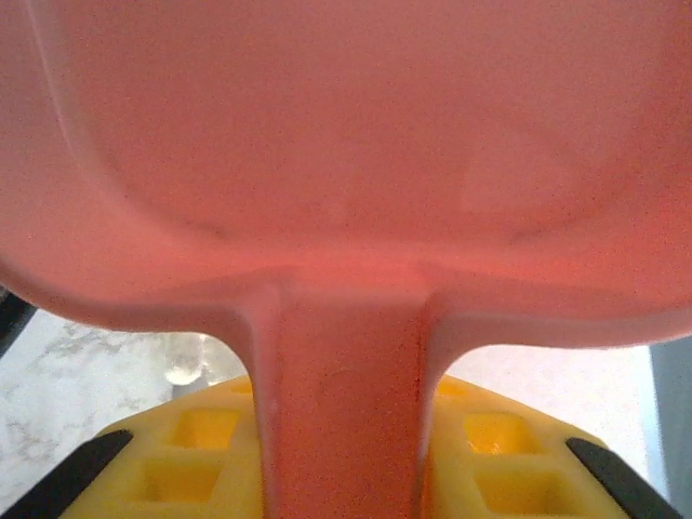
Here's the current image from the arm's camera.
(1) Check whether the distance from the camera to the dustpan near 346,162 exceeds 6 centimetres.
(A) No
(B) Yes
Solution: B
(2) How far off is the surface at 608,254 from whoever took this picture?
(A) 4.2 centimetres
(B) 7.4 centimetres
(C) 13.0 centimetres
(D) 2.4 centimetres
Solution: B
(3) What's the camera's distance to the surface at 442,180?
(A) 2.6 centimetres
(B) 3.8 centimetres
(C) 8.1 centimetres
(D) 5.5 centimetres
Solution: C
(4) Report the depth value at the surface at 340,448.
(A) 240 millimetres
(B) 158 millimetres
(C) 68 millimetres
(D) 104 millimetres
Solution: C
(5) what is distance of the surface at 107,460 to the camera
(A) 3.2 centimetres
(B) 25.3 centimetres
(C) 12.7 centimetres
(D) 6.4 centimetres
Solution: D
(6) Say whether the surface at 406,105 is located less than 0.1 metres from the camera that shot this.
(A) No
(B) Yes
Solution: B
